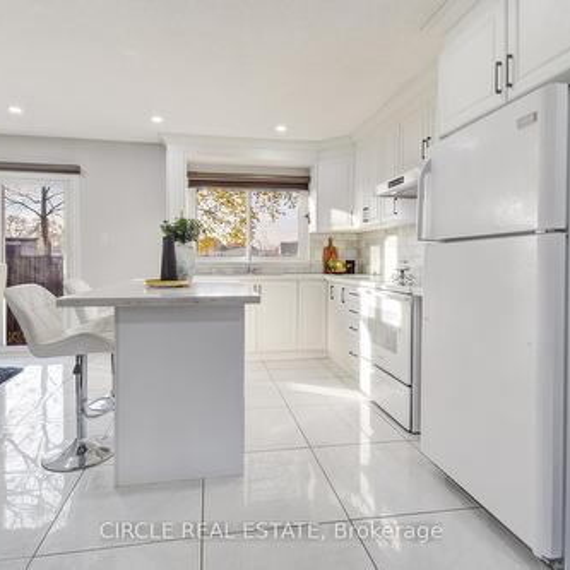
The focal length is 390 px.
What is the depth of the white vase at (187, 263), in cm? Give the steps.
Edges: (186, 242), (188, 280)
Actual size ≈ 24.5 cm
Size in pixels = √((188 - 186)² + (280 - 242)²) = 38 px
Depth = focal length · actual size / size in pixels = 390 · 24.5 / 38 = 251.4 cm
